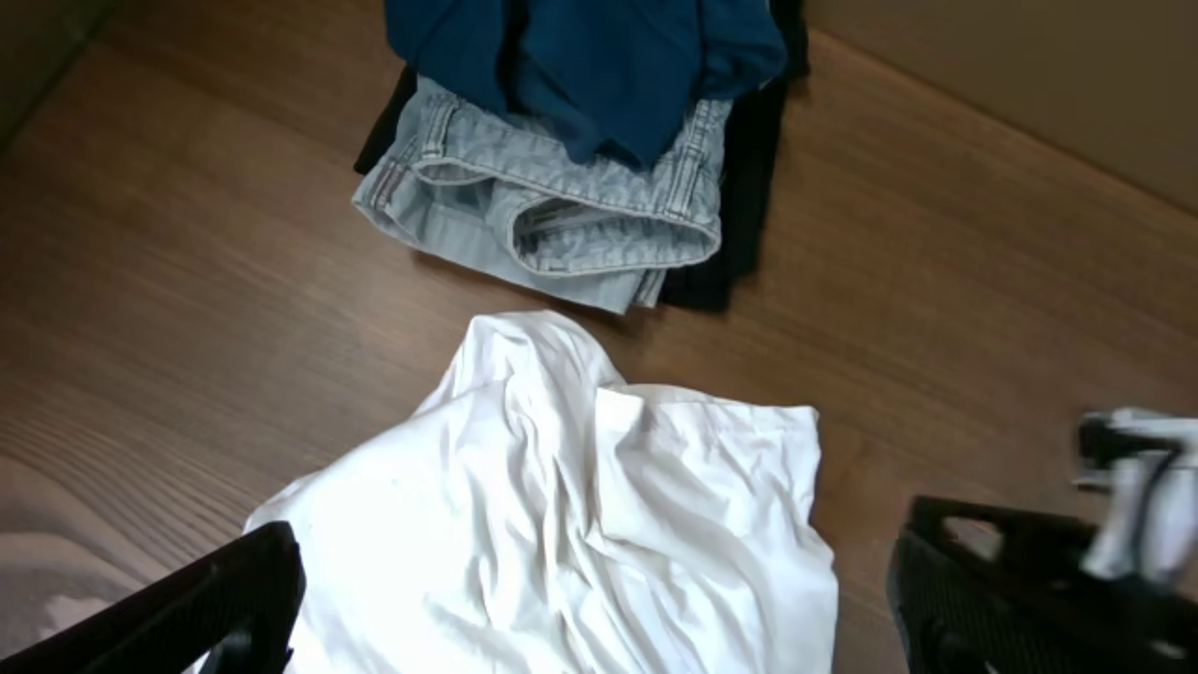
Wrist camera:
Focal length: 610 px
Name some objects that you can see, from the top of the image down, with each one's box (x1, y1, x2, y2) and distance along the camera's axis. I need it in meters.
1. black folded garment: [354, 0, 811, 313], 0.444 m
2. dark blue shirt: [384, 0, 786, 168], 0.353 m
3. light blue denim jeans: [354, 77, 732, 313], 0.375 m
4. white cloth: [247, 313, 837, 674], 0.360 m

